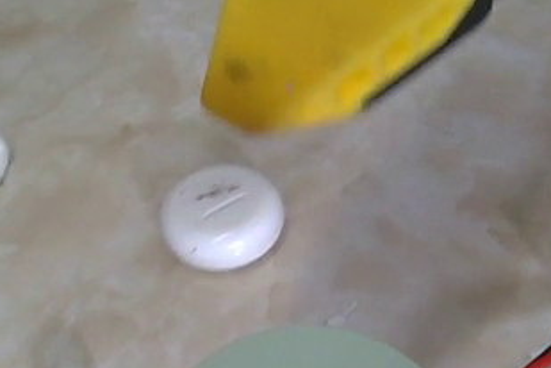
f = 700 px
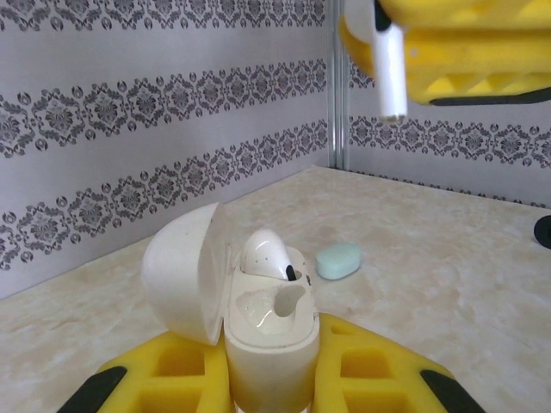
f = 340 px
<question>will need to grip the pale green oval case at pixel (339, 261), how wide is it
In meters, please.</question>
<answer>0.055 m.</answer>
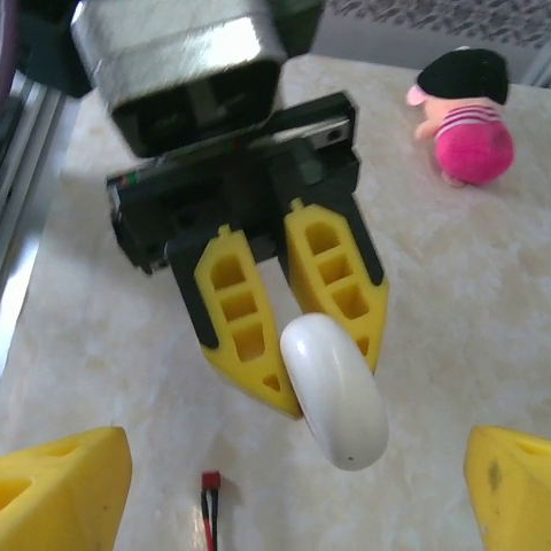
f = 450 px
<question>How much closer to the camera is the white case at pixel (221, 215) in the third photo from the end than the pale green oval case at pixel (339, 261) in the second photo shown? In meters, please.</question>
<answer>0.127 m.</answer>
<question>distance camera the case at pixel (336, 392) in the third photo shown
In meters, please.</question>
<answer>0.126 m.</answer>
